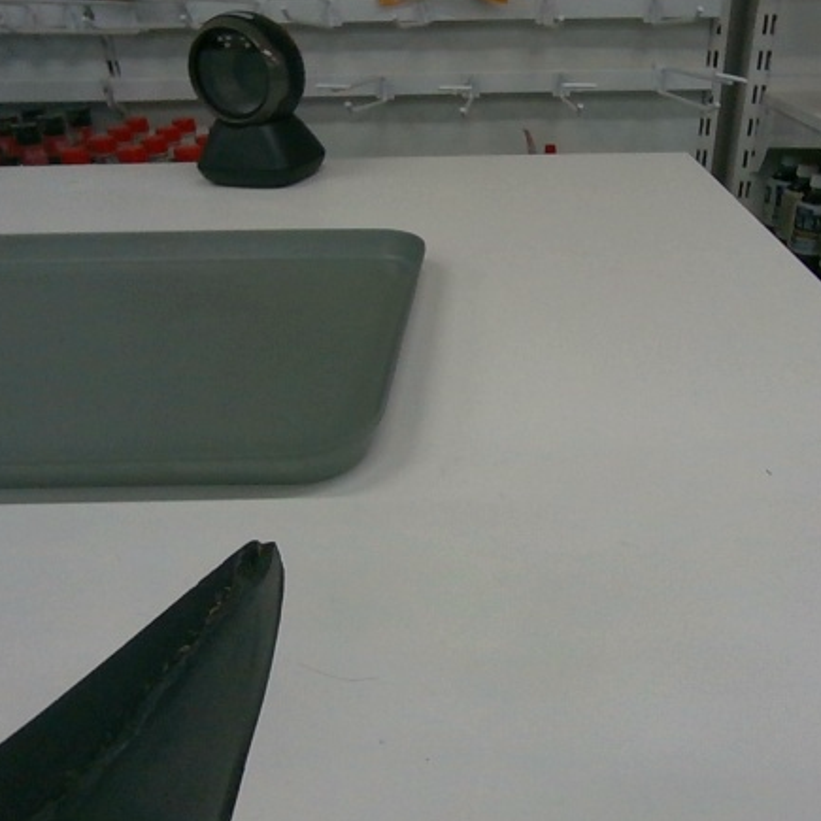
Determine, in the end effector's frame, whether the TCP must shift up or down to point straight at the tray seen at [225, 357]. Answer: Down
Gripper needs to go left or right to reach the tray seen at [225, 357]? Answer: Left
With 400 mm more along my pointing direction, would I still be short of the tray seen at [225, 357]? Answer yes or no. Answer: No
